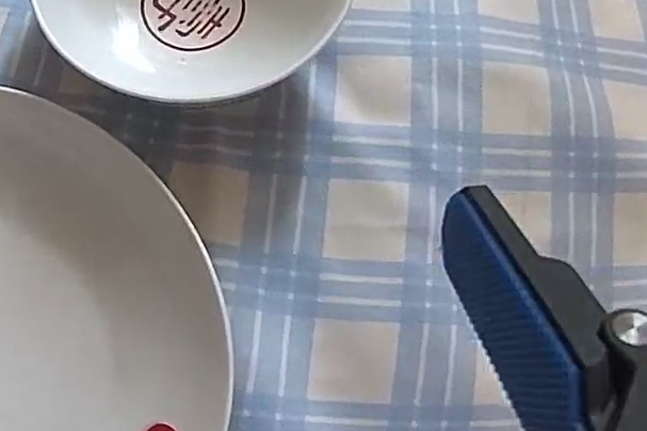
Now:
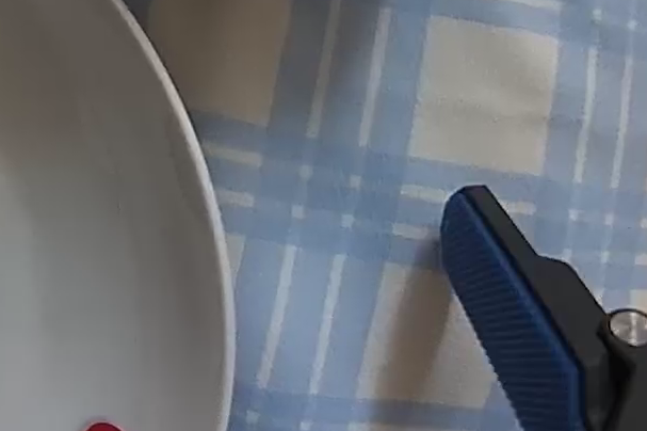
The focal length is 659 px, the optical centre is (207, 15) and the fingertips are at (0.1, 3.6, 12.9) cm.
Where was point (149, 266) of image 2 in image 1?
[179, 322]
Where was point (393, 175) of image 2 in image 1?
[314, 268]
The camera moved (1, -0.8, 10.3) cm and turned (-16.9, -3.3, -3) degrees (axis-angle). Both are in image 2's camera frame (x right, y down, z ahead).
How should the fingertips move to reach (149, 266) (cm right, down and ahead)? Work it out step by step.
Same point in image 1: (179, 322)
Lens distortion: too large to triangulate
Estimated depth ≈ 11.2 cm
Right of the camera ≈ -1.0 cm
Down from the camera ≈ 4.5 cm
From the fingertips = (right, down, depth) − fingertips = (-1.0, 4.5, 11.2) − (0.1, 3.6, 12.9) = (-1.1, 0.9, -1.7) cm
Between the fingers? yes
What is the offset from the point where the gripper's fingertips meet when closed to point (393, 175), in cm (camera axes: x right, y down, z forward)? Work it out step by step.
Same point in image 1: (314, 268)
Lens distortion: too large to triangulate
Estimated depth ≈ 12.3 cm
Right of the camera ≈ 3.7 cm
Down from the camera ≈ 3.1 cm
From the fingertips = (right, down, depth) − fingertips = (3.7, 3.1, 12.3) − (0.1, 3.6, 12.9) = (3.6, -0.5, -0.6) cm
Between the fingers? maybe
